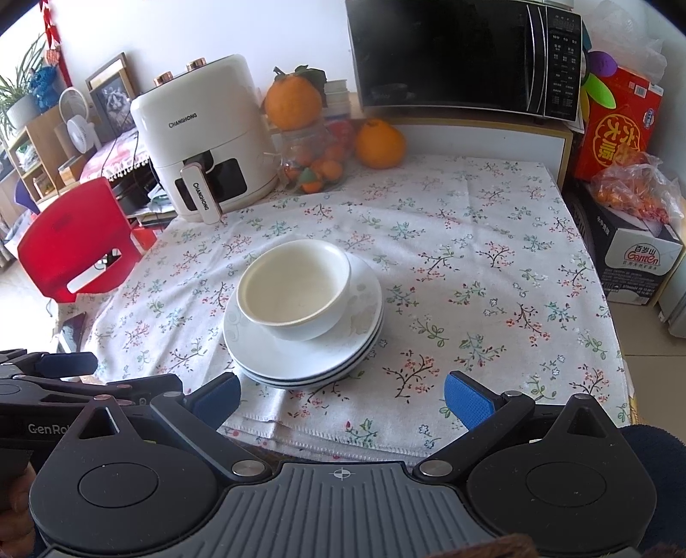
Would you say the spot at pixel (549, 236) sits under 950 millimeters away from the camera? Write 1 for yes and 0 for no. 1
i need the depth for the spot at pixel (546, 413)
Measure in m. 0.079 meters
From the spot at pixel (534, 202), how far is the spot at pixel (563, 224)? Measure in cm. 7.4 centimeters
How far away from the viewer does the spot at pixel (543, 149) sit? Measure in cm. 53.6 centimeters
